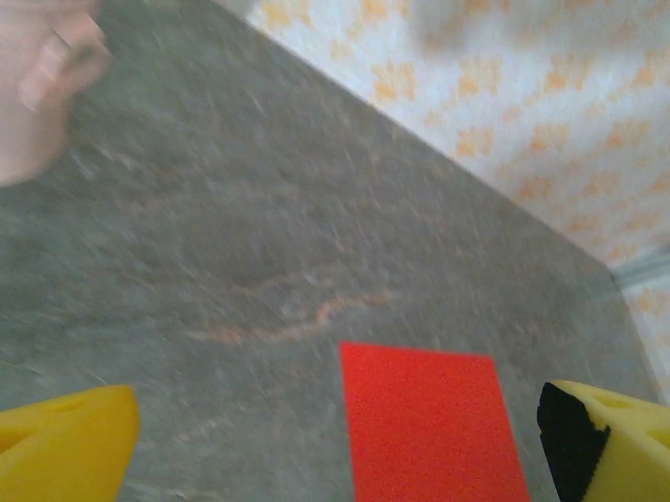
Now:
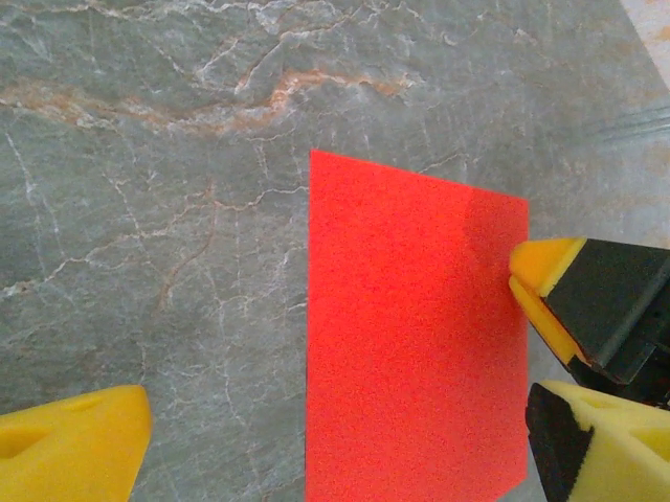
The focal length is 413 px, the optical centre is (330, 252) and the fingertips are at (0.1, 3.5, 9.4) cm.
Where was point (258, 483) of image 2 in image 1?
out of view
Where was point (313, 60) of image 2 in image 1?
[336, 294]
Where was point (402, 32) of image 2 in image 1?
[382, 269]
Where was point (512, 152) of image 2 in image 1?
[471, 326]
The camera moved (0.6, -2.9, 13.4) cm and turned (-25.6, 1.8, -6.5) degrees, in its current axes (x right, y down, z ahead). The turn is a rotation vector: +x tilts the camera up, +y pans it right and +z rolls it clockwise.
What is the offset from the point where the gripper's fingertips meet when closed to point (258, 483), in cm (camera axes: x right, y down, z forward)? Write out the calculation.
Match in image 1: out of view, so can't triangulate
Depth by eye ~ 14.9 cm
Right of the camera ~ -2.6 cm
Down from the camera ~ 8.5 cm
From the fingertips = (right, down, depth) - fingertips = (-2.6, 8.5, 14.9) - (0.1, 3.5, 9.4) = (-2.7, 5.0, 5.5) cm
Between the fingers? no
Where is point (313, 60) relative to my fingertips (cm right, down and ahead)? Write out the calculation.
Match in image 1: (336, 294)
Lens distortion: too large to triangulate
Depth by eye ~ 16.8 cm
Right of the camera = (x - centre x) * depth / focal length = (313 - 330) * 16.8 / 413 = -0.7 cm
Down from the camera = (y - centre y) * depth / focal length = (60 - 252) * 16.8 / 413 = -7.8 cm
From the fingertips = (right, down, depth) - fingertips = (-0.7, -7.8, 16.8) - (0.1, 3.5, 9.4) = (-0.8, -11.3, 7.4) cm
Between the fingers? no
